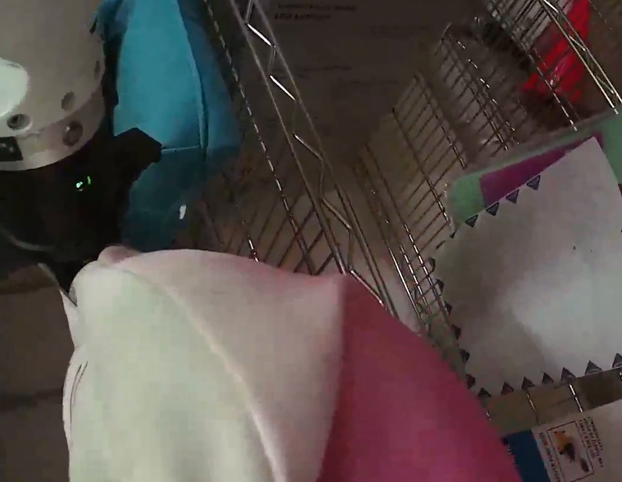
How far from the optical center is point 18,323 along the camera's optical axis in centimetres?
87.4

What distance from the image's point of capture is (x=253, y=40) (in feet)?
1.664

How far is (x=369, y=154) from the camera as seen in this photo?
1.153 metres

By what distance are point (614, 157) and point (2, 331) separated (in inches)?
33.69

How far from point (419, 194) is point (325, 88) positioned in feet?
1.109

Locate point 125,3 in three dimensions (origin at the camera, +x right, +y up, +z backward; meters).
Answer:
(-0.164, 0.219, -0.537)

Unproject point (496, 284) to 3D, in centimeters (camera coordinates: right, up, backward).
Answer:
(23.4, -4.9, -74.5)

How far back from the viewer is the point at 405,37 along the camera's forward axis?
2.696 ft

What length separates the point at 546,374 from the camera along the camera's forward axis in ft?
2.229

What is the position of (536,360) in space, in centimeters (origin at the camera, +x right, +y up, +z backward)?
(27.1, -13.5, -69.4)

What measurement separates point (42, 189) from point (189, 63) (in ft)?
0.849

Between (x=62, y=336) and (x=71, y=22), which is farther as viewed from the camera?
(x=62, y=336)

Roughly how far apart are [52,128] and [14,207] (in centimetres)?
5.9

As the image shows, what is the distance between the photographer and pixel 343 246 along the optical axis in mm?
1140

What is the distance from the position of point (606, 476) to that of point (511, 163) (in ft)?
1.298

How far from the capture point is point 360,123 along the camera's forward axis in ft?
3.233

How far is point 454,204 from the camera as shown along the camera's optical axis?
0.818m

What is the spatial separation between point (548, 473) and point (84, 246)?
0.375m

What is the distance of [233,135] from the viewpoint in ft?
1.706

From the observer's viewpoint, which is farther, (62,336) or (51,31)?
(62,336)
